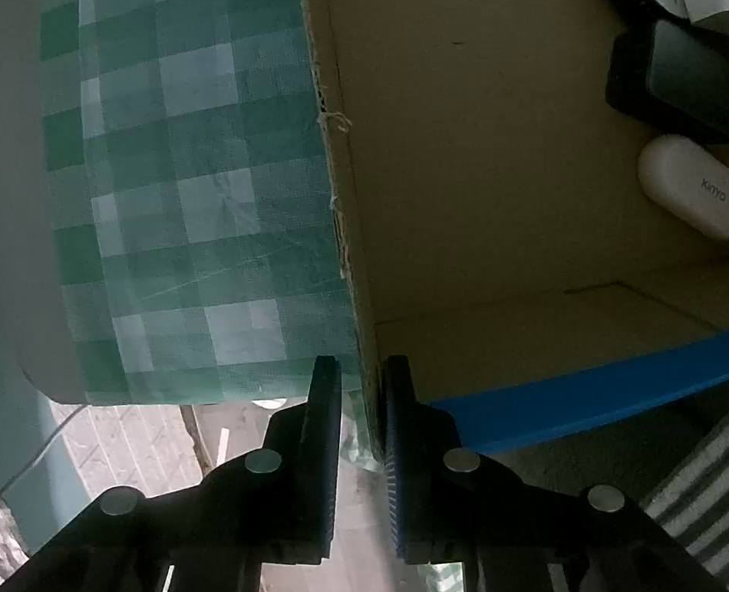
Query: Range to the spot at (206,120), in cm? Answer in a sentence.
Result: Along the camera's viewing axis, the spot at (206,120) is 19.8 cm out.
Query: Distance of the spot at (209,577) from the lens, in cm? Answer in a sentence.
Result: The spot at (209,577) sits 5.7 cm from the camera.
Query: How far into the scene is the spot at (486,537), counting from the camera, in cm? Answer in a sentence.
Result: The estimated depth of the spot at (486,537) from the camera is 6.7 cm.
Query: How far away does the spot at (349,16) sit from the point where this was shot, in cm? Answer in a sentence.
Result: The camera's distance to the spot at (349,16) comes out to 18.5 cm.
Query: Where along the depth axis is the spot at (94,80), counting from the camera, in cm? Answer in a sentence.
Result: Relative to the camera, the spot at (94,80) sits at a depth of 18.9 cm.
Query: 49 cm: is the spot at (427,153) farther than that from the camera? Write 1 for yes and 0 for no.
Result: 0
